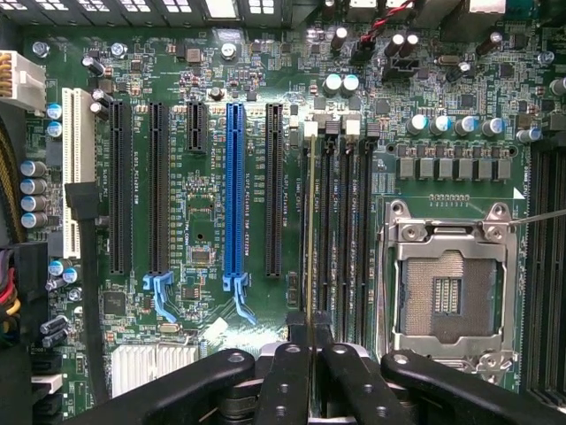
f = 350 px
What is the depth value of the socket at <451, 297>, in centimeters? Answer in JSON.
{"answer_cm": 19}

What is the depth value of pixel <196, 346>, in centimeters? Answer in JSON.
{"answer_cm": 19}

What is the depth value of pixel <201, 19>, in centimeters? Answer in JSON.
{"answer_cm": 18}

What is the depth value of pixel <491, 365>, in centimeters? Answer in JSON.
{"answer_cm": 19}

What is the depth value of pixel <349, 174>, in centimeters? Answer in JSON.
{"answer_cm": 19}

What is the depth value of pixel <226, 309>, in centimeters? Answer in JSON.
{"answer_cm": 19}

